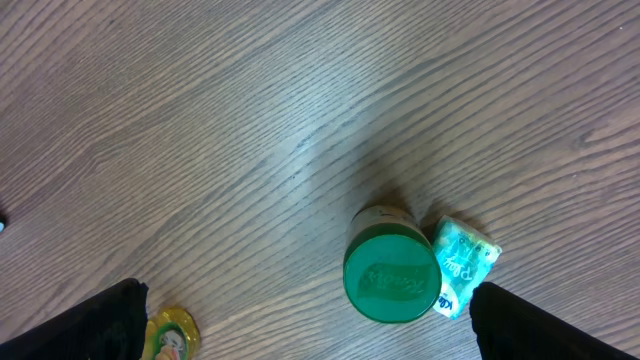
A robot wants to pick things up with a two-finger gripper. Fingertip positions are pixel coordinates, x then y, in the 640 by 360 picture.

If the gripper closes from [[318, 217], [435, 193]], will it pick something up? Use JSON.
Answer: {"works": false, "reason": "slips"}

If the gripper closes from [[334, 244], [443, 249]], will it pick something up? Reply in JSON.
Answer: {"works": true}

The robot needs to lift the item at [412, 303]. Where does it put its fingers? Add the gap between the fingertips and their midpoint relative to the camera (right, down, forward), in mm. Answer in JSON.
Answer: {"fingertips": [[331, 270], [446, 250]], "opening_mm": 87, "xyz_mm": [53, 62, 244]}

